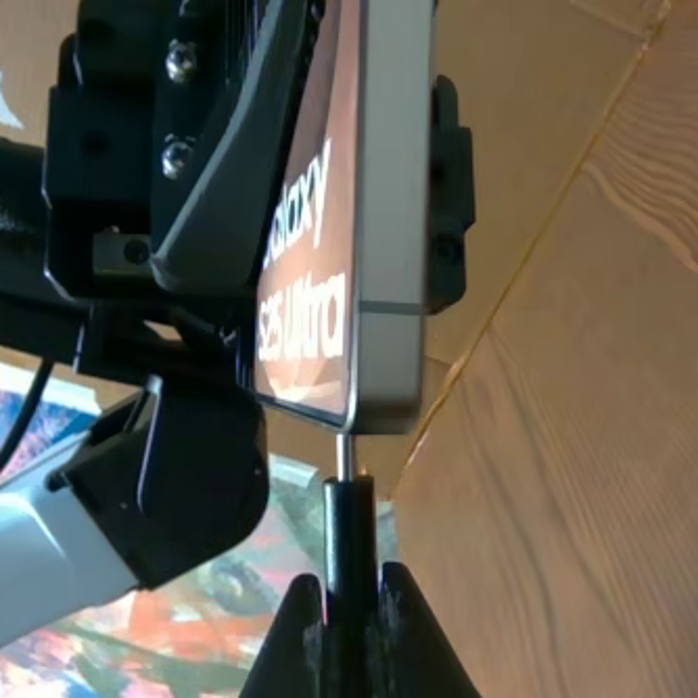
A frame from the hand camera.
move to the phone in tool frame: Right 0 cm; up 4 cm; back 0 cm.
